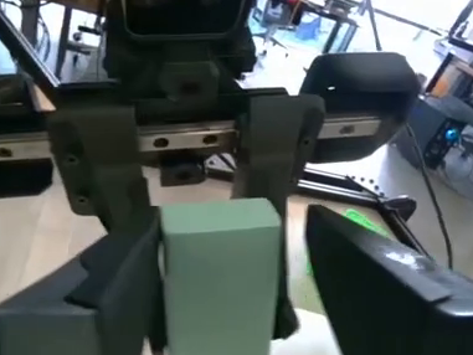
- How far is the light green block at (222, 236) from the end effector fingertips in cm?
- 1.9 cm.
